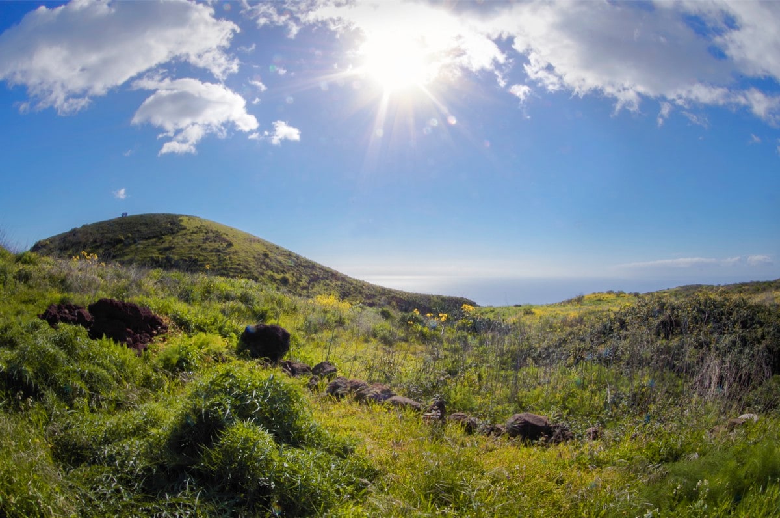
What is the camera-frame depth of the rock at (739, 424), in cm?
533.6
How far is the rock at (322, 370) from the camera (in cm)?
694.1
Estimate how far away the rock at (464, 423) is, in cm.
520.5
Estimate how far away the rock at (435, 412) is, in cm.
520.7
